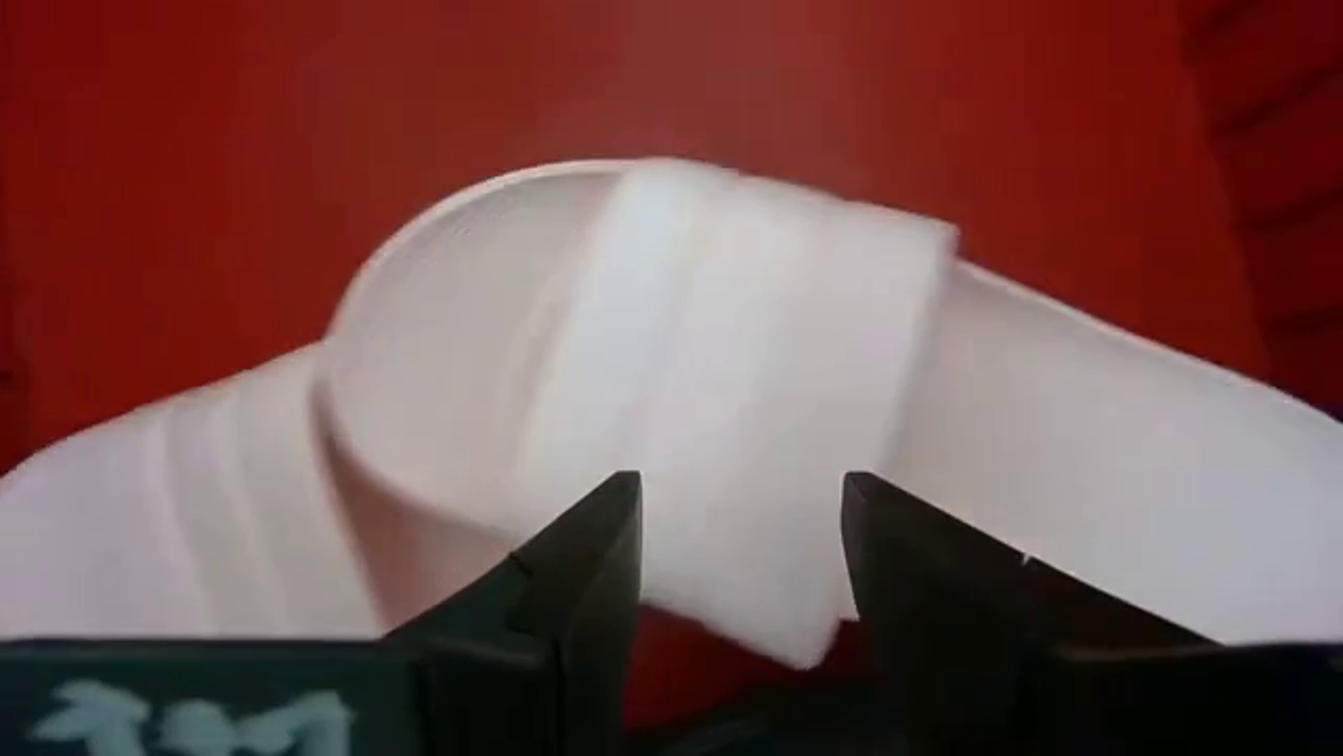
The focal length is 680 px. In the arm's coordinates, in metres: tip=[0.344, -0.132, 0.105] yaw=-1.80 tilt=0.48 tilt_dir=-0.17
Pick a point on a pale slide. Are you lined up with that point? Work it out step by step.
Pale slide: pixel (693, 423)
Spot straight below the gripper: (731, 491)
Offset right in the picture ≈ -0.007 m
Offset up in the picture ≈ 0.014 m
Picture right, in the arm's axes = (cos(yaw), sin(yaw)) = (cos(-1.80), sin(-1.80)) = (-0.227, -0.974)
Picture up, in the arm's axes = (-sin(yaw), cos(yaw)) = (0.974, -0.227)
Move = offset right × picture right + offset up × picture up = -0.007 × (-0.227, -0.974) + 0.014 × (0.974, -0.227) = (0.015, 0.004) m
New position = tip + move = (0.344, -0.132) + (0.015, 0.004) = (0.359, -0.128) m
Length of the move = √(0.015² + 0.004²) = 0.016 m
Lined up (within 0.02 m)? 0.016 < 0.02, so yes
